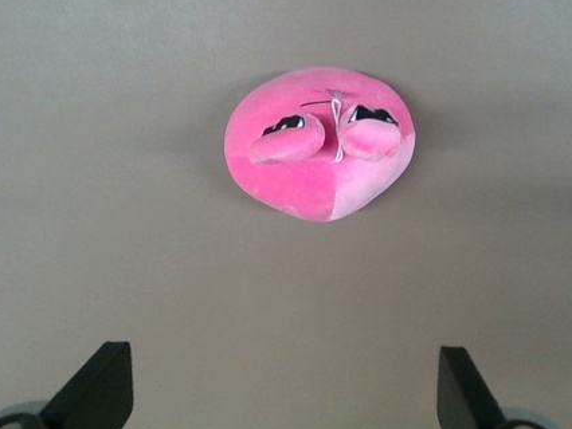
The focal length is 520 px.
Input: I want to know how far the pink toy is from the camera.
(A) 24.4 cm (B) 40.3 cm
Output: B
Input: Tell me the horizontal and vertical moves to align the end effector with the pink toy.
(A) right by 1.2 cm; up by 7.6 cm (B) right by 1.2 cm; down by 7.6 cm
Output: A
